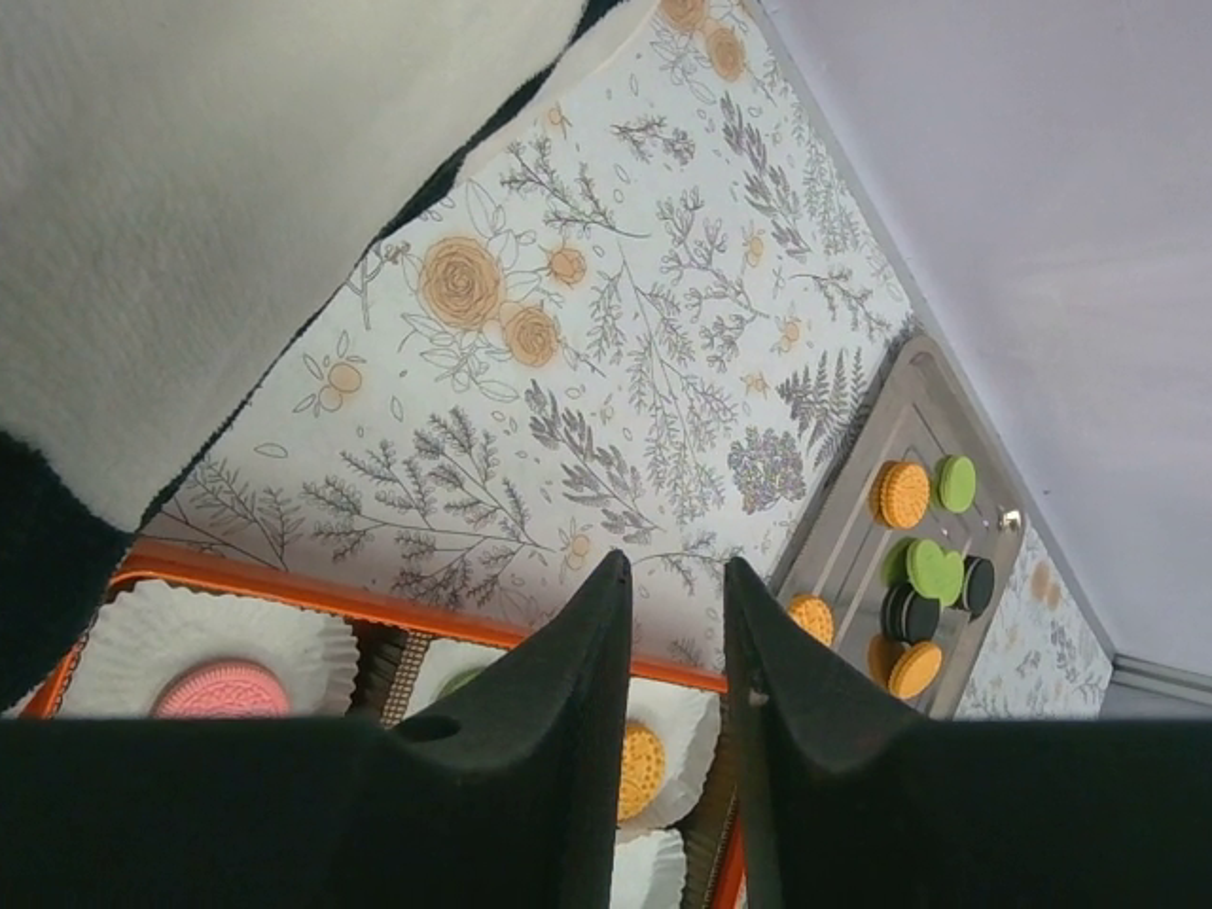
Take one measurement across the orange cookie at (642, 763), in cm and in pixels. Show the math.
Physical size ≈ 4.6 cm
Edges: (639, 812), (646, 727)
Size in pixels = sqrt((646 - 639)^2 + (812 - 727)^2) = 85 px
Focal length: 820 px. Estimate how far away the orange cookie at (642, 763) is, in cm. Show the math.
Distance from the camera = focal length * physical size / size in pixels = 820 * 4.6 / 85 = 44.4 cm
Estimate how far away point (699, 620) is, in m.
0.465
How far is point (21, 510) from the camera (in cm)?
9.5
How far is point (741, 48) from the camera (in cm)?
45.4
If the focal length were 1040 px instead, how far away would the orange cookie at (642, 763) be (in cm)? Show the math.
Distance from the camera = focal length * physical size / size in pixels = 1040 * 4.6 / 85 = 56.3 cm
